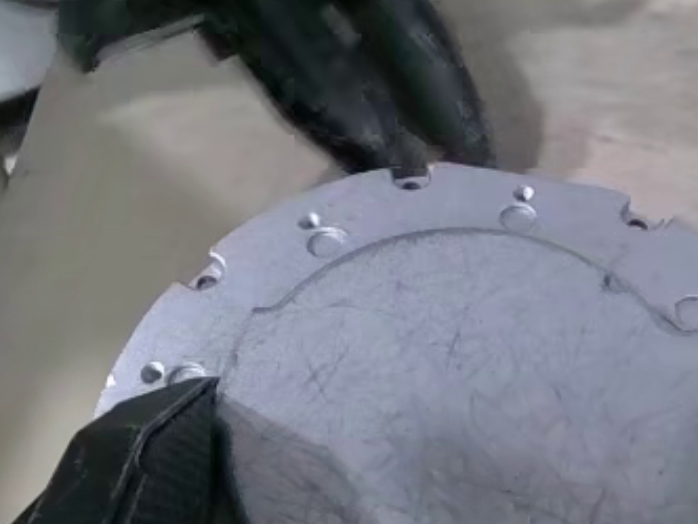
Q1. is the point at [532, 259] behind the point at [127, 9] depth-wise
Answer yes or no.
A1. No

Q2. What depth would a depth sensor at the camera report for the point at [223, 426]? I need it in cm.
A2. The point at [223, 426] sits 10 centimetres from the camera.

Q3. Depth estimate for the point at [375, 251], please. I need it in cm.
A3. In camera coordinates, the point at [375, 251] has a depth of 11 centimetres.

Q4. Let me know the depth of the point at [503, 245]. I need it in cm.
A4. From where the picture was taken, the point at [503, 245] is about 11 centimetres away.

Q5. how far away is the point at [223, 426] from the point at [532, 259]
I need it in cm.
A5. The distance separating the point at [532, 259] and the point at [223, 426] is roughly 4 centimetres.

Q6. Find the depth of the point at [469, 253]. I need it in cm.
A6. The range from the camera to the point at [469, 253] is 11 centimetres.

